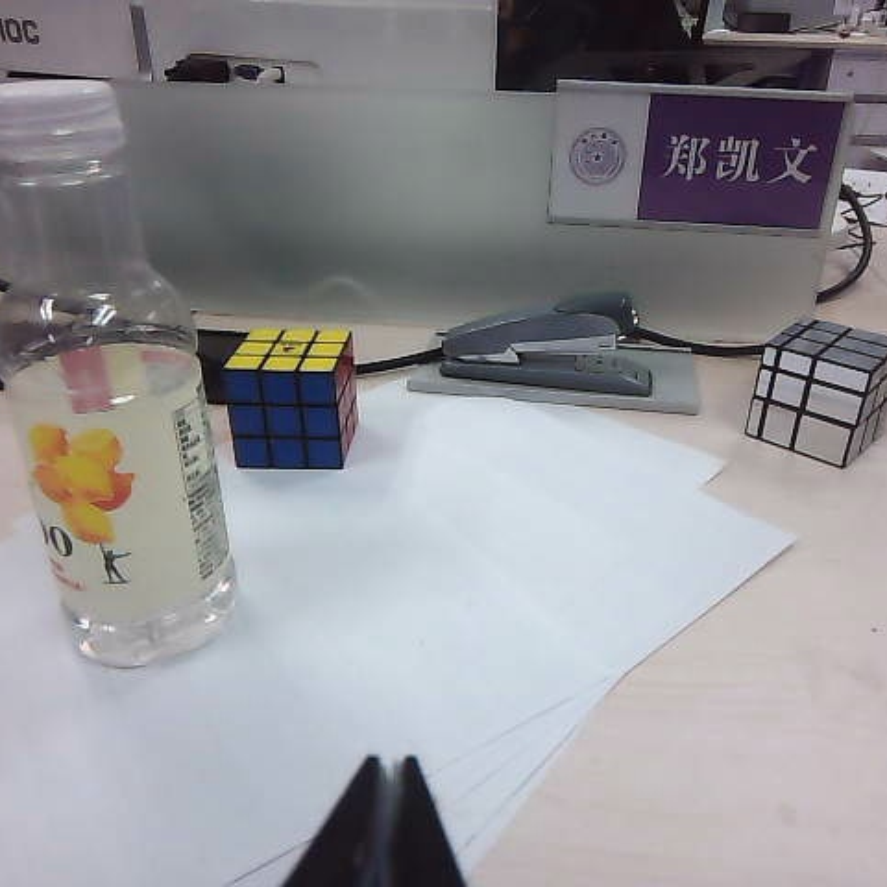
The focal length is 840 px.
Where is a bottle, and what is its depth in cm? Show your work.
Position in the image: (108, 396)
Endpoints: (28, 82), (172, 656)
Size in pixels = √((172 − 28)² + (656 − 82)²) = 592 px
Real size ≈ 20.1 cm
Distance from the camera = focal length × real size ÷ size in pixels = 840 × 20.1 ÷ 592 = 28.5 cm
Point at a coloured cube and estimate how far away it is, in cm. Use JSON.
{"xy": [292, 392], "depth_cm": 42.4}
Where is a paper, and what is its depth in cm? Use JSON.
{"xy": [403, 612], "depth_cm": 34.5}
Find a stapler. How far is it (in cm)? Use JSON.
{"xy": [549, 350], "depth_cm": 52.6}
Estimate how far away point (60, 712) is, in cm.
29.8
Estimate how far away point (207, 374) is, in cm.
52.8
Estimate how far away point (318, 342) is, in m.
0.450
